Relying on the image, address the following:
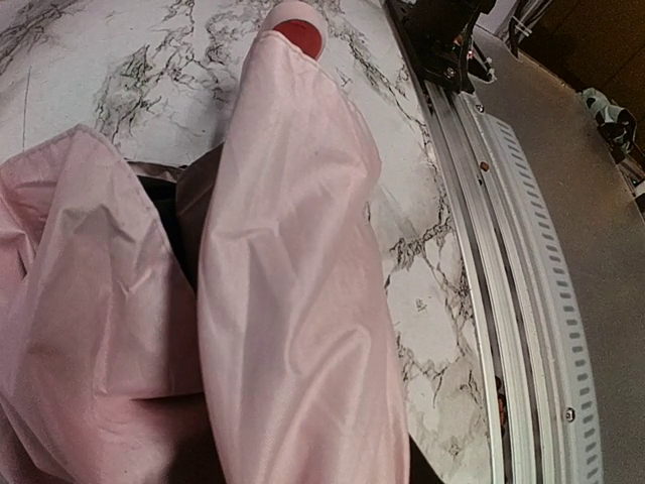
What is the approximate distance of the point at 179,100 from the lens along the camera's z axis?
0.565ft

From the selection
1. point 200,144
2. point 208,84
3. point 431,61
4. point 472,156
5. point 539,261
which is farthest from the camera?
point 431,61

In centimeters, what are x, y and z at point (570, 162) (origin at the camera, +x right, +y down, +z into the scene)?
(30.1, -10.7, 34.0)

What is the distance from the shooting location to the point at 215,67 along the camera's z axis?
0.638ft

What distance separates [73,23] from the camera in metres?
0.17

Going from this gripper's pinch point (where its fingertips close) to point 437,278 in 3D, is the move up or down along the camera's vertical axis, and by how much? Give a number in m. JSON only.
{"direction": "up", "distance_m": 0.037}

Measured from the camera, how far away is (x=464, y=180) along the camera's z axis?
0.23 m

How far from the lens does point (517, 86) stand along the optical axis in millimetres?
390

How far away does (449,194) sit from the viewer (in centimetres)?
21.9

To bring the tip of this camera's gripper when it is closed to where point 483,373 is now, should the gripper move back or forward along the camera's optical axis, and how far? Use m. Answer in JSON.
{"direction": "forward", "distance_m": 0.071}

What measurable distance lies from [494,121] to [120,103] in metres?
0.32

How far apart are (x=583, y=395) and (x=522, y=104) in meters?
0.35

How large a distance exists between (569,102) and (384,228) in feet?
1.93

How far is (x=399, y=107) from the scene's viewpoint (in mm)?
240

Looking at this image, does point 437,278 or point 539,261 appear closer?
point 437,278

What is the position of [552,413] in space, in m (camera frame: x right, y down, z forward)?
(0.143, 0.105, 0.168)

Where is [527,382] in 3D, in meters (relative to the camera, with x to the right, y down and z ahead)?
(0.121, 0.081, 0.172)

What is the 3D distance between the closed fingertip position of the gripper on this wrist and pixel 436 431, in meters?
0.07

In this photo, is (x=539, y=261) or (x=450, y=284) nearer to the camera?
(x=450, y=284)

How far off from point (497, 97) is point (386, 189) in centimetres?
25.6

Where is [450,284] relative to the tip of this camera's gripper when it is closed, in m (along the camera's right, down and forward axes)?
(0.066, -0.033, 0.086)

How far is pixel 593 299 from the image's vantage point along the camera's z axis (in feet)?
0.77

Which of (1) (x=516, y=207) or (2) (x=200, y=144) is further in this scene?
(1) (x=516, y=207)

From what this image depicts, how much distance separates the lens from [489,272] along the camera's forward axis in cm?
19.9

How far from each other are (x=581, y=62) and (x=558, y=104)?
24.6 centimetres

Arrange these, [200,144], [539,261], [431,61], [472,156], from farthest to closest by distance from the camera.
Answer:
[431,61], [472,156], [539,261], [200,144]

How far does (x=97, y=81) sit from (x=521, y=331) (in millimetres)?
308
